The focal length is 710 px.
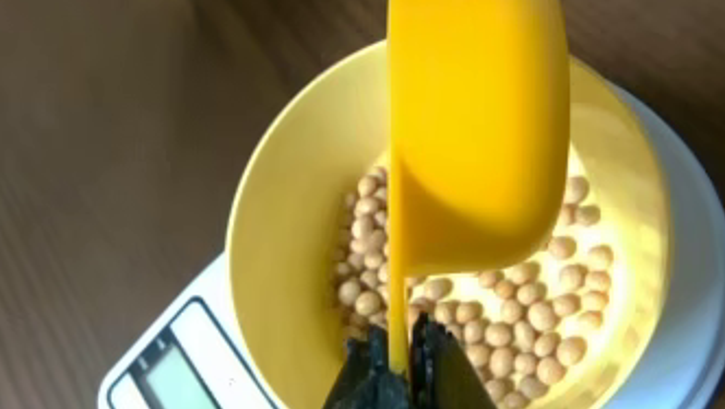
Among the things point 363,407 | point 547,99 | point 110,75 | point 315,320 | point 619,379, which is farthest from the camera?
point 110,75

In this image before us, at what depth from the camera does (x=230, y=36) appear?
34.5cm

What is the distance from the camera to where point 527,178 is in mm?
104

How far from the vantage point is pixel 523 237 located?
0.350 feet

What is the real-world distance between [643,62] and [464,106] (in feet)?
0.64

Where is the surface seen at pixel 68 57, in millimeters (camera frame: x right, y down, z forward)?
(-157, -79, 378)

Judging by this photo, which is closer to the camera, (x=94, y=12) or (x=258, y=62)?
(x=258, y=62)

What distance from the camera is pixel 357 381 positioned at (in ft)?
0.26

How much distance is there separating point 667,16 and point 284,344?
0.20m

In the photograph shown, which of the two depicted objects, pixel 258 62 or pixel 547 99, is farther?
pixel 258 62

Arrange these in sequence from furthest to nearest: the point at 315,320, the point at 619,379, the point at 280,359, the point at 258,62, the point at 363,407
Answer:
the point at 258,62 > the point at 315,320 > the point at 280,359 > the point at 619,379 > the point at 363,407

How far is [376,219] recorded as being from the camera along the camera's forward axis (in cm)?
22.9

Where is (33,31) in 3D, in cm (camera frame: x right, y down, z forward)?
(-18.4, -9.7, 39.5)

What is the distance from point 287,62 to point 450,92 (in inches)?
9.26

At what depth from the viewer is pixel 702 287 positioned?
0.662 feet

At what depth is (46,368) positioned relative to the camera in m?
0.32

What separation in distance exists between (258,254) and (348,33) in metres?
0.15

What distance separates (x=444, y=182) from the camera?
0.339 ft

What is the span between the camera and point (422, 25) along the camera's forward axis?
4.14 inches

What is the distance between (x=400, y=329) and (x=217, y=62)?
0.28 m

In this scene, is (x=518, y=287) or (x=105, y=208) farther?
(x=105, y=208)

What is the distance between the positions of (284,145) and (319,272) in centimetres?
4.2

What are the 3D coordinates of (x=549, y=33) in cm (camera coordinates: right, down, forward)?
(2.9, -2.6, 10.7)
